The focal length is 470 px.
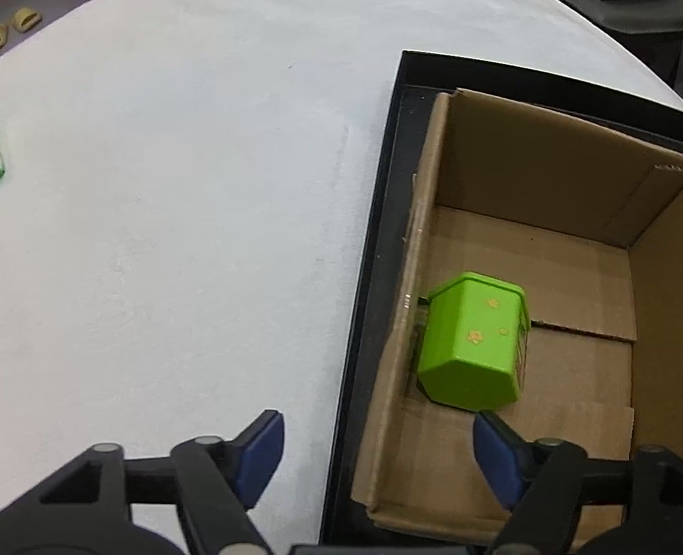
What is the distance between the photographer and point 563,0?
0.488 meters

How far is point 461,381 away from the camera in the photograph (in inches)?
8.20

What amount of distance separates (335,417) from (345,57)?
306mm

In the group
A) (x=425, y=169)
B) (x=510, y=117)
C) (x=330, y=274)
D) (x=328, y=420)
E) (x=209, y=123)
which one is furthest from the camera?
(x=209, y=123)

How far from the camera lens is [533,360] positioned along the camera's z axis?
248mm

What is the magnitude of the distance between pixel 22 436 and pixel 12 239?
0.167 m

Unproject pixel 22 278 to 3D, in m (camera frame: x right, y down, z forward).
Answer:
(-0.248, -0.004, 0.301)

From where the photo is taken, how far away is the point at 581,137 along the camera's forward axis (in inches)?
8.44

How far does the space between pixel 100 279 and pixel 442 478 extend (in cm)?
25.2

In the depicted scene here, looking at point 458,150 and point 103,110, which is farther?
point 103,110

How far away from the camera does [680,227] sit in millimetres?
211

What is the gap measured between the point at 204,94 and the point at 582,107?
1.051ft

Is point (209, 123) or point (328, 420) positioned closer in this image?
point (328, 420)

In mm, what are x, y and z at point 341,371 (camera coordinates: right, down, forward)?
(0, 52, 256)

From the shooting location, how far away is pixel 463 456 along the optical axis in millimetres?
224

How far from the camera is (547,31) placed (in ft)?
1.327

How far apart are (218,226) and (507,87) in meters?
0.247

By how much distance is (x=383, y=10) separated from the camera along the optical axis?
16.66 inches

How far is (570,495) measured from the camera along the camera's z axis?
72 mm

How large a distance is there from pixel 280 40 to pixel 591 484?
17.17 inches

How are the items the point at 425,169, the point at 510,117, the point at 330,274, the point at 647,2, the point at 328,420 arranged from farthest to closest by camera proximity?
1. the point at 647,2
2. the point at 330,274
3. the point at 328,420
4. the point at 510,117
5. the point at 425,169

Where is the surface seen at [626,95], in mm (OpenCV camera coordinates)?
(227, -154, 308)

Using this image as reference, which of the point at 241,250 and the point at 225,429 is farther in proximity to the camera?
the point at 241,250
